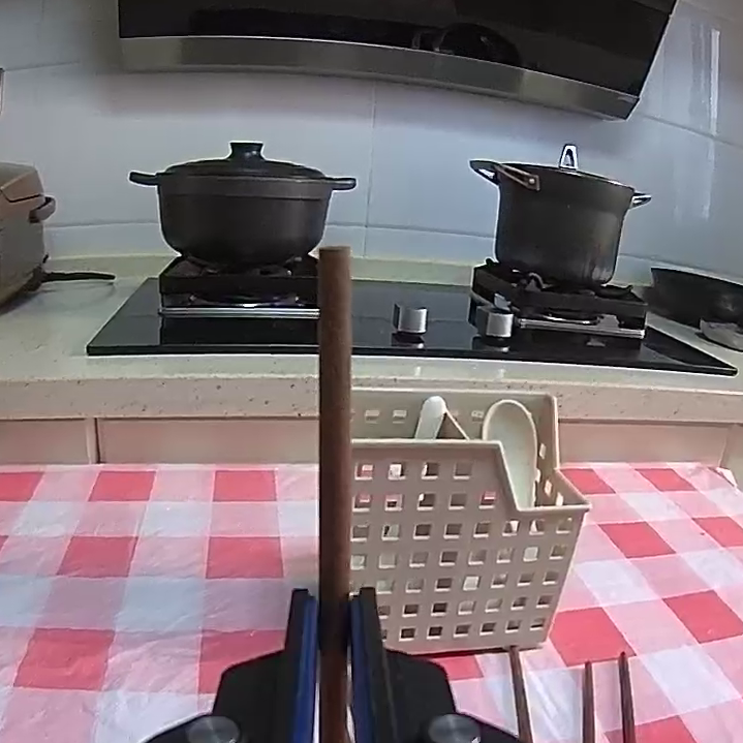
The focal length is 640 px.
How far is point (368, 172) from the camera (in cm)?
105.9
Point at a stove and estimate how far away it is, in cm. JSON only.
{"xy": [190, 307], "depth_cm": 74.5}
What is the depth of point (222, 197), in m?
0.71
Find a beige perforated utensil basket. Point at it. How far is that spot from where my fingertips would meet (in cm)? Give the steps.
Where the fingertips would meet: pixel (333, 620), depth: about 13.1 cm
Beige perforated utensil basket: pixel (466, 568), depth: about 34.7 cm
Forward = object depth - fingertip depth = 34.7 - 13.1 = 21.6 cm
Right of the fingertips: about 7.4 cm
Down from the fingertips: about 2.9 cm
Distance = sqrt(forward^2 + right^2 + down^2) = sqrt(21.6^2 + 7.4^2 + 2.9^2) = 23.0 cm
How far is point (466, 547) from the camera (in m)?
0.34
